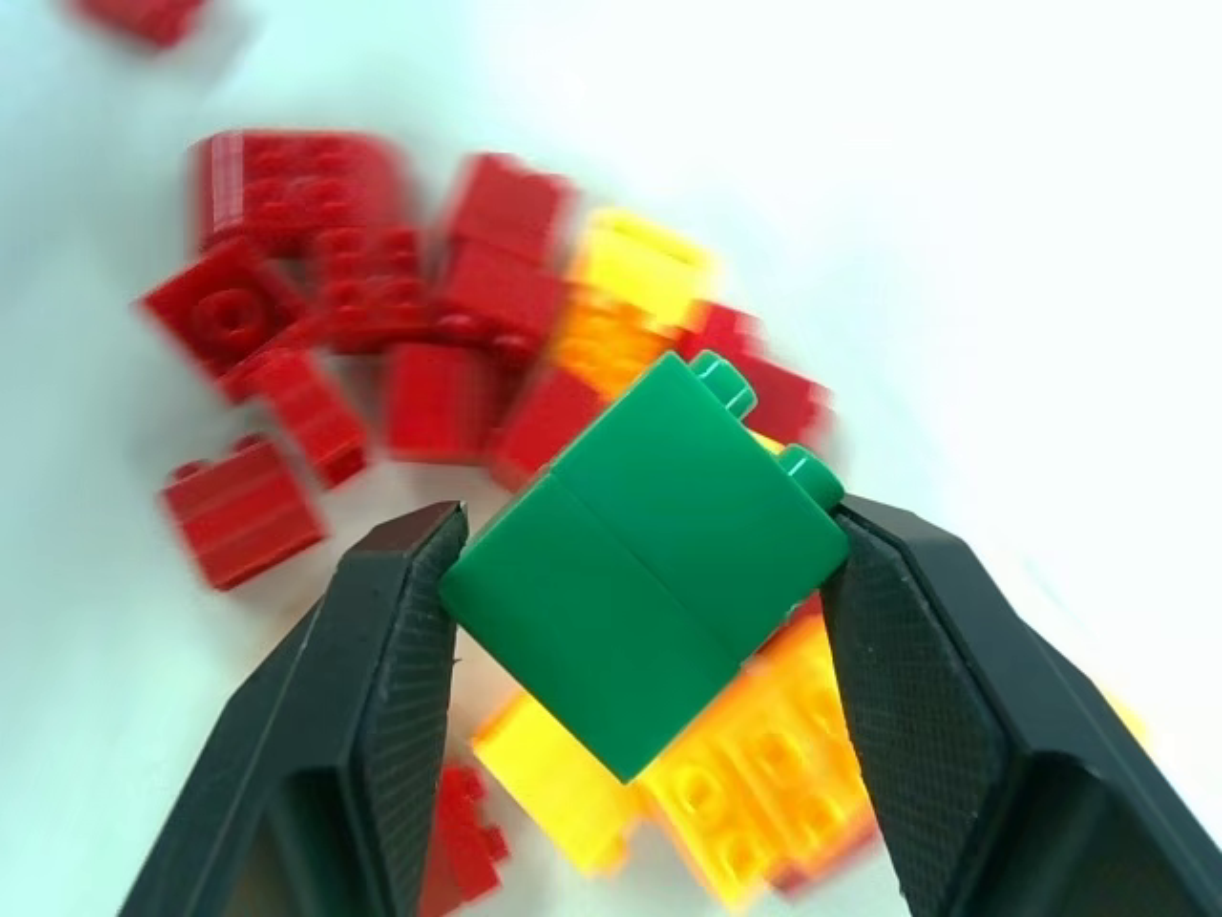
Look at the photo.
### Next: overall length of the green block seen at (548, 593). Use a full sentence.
In real life, the green block seen at (548, 593) is about 3.3 centimeters long.

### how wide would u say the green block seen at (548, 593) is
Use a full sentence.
The physical width of the green block seen at (548, 593) comes out to 2.0 centimeters.

